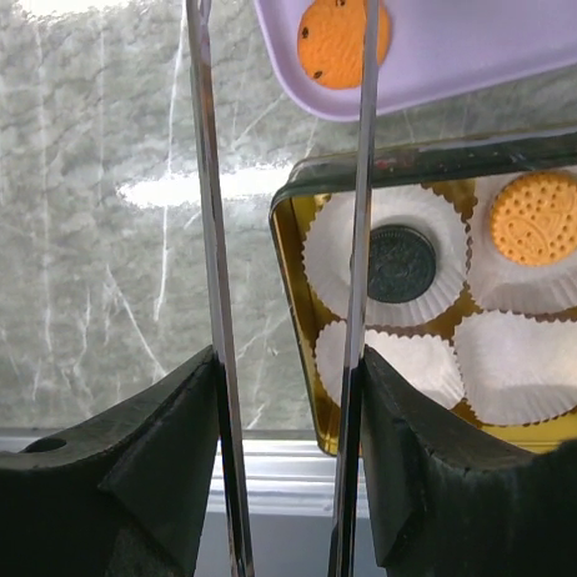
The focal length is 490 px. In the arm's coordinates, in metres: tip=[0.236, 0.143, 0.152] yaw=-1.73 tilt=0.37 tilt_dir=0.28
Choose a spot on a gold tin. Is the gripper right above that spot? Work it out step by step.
Gold tin: at (445, 167)
Spot straight below the gripper: (337, 214)
Offset right in the picture ≈ 0.048 m
Offset up in the picture ≈ 0.032 m
Picture right, in the arm's axes = (cos(yaw), sin(yaw)) = (cos(-1.73), sin(-1.73)) = (-0.159, -0.987)
Picture up, in the arm's axes = (-sin(yaw), cos(yaw)) = (0.987, -0.159)
Move = offset right × picture right + offset up × picture up = 0.048 × (-0.159, -0.987) + 0.032 × (0.987, -0.159) = (0.024, -0.052) m
New position = tip + move = (0.236, 0.143) + (0.024, -0.052) = (0.260, 0.091) m
Length of the move = √(0.024² + (-0.052)²) = 0.057 m
Lined up (within 0.02 m)? 0.057 ≥ 0.02, so no
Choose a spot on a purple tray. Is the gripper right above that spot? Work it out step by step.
Purple tray: at (453, 46)
Spot straight below the gripper: (337, 214)
Offset right in the picture ≈ 0.049 m
Offset up in the picture ≈ 0.076 m
Picture right, in the arm's axes = (cos(yaw), sin(yaw)) = (cos(-1.73), sin(-1.73)) = (-0.159, -0.987)
Picture up, in the arm's axes = (-sin(yaw), cos(yaw)) = (0.987, -0.159)
Move = offset right × picture right + offset up × picture up = 0.049 × (-0.159, -0.987) + 0.076 × (0.987, -0.159) = (0.067, -0.060) m
New position = tip + move = (0.236, 0.143) + (0.067, -0.060) = (0.303, 0.083) m
Length of the move = √(0.067² + (-0.060)²) = 0.090 m
Lined up (within 0.02 m)? 0.090 ≥ 0.02, so no
